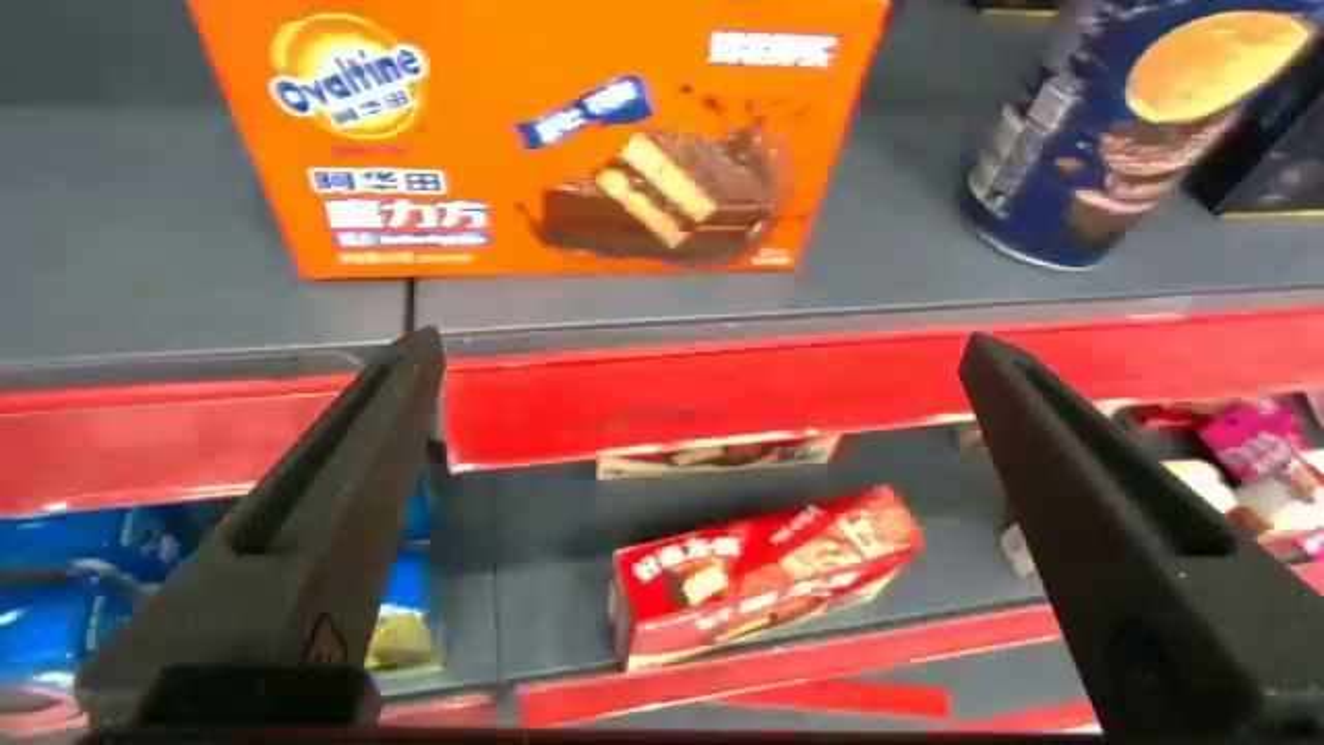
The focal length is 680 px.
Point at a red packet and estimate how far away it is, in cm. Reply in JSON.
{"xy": [766, 570], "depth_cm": 50.3}
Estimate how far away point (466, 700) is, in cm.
52.9
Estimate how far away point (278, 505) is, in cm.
8.2
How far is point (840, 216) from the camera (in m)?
0.287
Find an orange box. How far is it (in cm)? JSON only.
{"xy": [536, 135], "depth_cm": 20.3}
